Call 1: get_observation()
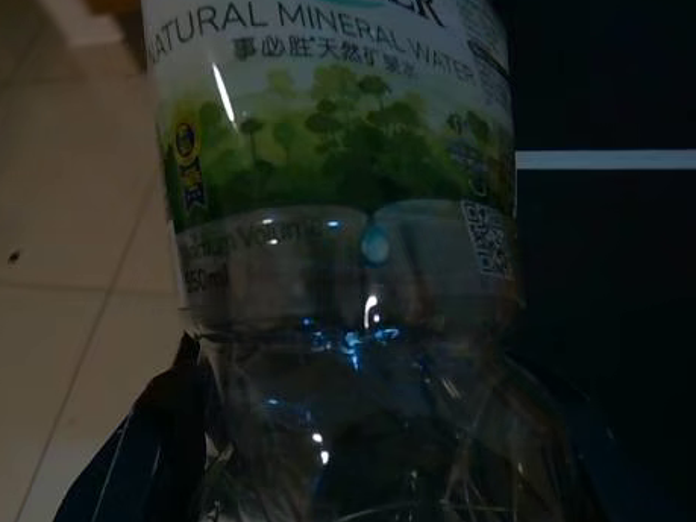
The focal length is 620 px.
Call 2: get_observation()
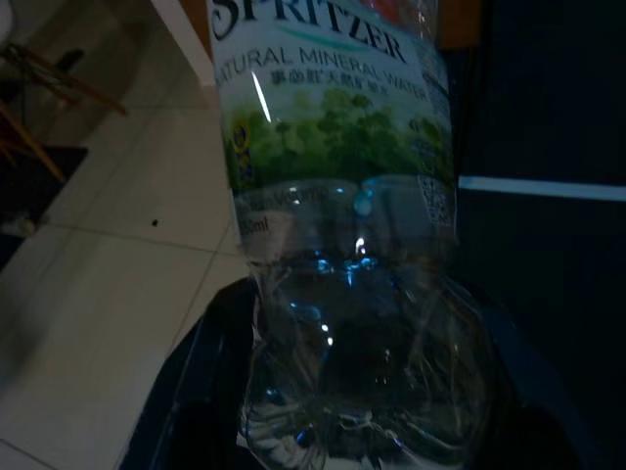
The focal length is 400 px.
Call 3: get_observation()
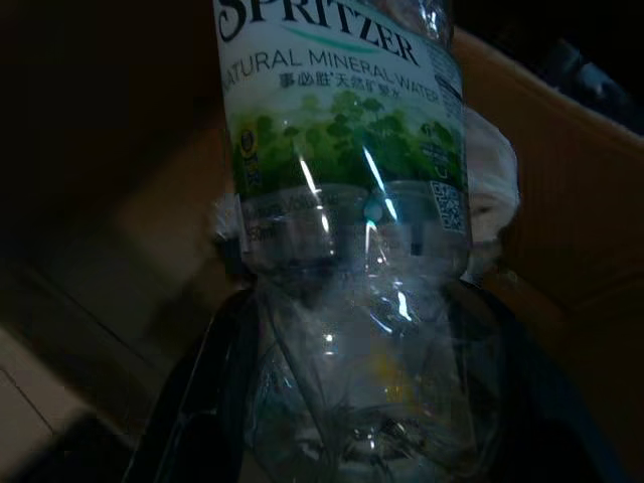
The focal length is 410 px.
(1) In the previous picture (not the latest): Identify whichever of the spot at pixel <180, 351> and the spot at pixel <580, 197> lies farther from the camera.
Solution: spot at pixel <580, 197>
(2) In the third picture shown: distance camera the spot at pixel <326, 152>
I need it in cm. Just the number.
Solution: 8
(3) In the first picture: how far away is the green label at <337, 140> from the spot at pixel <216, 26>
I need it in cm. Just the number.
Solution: 2
